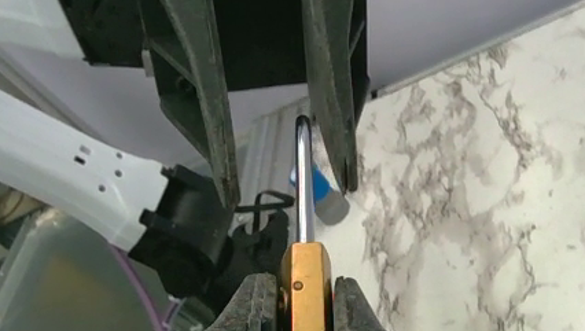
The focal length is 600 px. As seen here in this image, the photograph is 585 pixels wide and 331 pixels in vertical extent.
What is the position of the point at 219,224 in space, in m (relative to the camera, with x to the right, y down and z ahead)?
(-0.060, 0.049, 0.497)

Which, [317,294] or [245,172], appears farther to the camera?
[245,172]

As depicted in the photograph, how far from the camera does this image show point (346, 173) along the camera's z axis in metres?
0.17

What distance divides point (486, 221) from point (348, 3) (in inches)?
13.53

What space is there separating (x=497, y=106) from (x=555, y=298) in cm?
21.7

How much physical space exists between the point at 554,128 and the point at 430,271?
0.16 m

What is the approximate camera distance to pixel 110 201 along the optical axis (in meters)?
0.46

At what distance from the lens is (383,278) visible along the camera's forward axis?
19.49 inches

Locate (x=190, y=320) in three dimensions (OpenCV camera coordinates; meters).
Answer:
(-0.103, 0.159, 0.606)

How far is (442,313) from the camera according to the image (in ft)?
1.44

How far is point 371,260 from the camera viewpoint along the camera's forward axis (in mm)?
518

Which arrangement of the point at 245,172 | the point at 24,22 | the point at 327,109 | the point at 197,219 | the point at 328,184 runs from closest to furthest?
the point at 327,109 < the point at 24,22 < the point at 197,219 < the point at 328,184 < the point at 245,172

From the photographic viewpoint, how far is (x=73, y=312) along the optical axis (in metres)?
0.75

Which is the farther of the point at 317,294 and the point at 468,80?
the point at 468,80

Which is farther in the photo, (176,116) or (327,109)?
(176,116)

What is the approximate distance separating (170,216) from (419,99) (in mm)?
299

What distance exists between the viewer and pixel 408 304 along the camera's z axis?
462 millimetres

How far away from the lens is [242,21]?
0.22 m

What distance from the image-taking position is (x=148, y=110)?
2.615 feet

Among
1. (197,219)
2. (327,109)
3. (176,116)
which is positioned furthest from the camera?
(197,219)

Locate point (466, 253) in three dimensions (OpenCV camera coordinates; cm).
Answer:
(13.8, 7.0, 46.2)

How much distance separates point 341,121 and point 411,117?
18.52 inches

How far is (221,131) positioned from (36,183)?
33.8 cm
